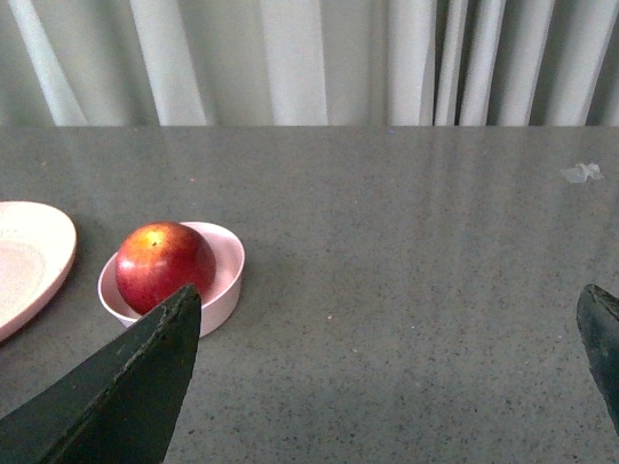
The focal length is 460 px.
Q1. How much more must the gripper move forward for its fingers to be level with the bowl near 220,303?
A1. Around 20.1 centimetres to go.

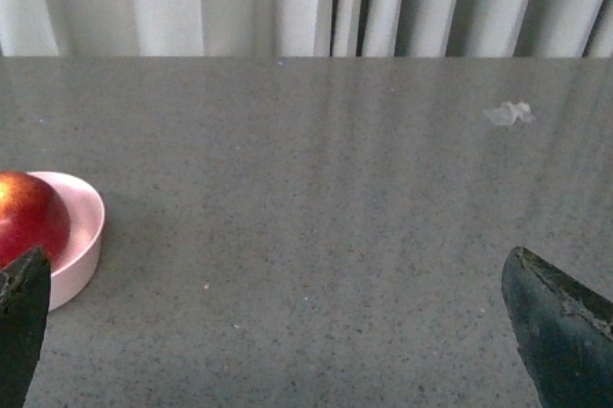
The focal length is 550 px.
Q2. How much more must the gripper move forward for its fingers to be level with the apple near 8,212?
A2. Around 20.6 centimetres to go.

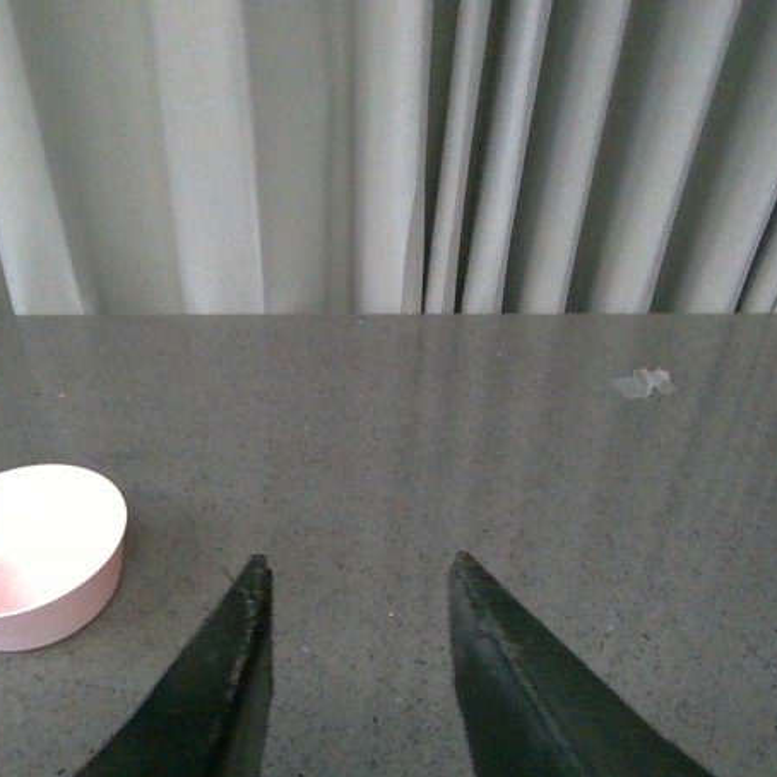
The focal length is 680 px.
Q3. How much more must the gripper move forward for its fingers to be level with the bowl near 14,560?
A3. Around 23.8 centimetres to go.

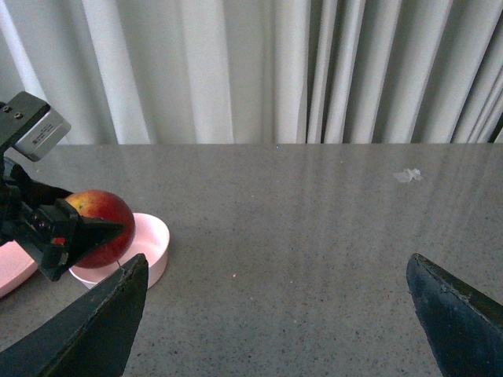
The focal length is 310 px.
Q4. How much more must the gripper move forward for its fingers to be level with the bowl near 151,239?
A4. Around 26.0 centimetres to go.

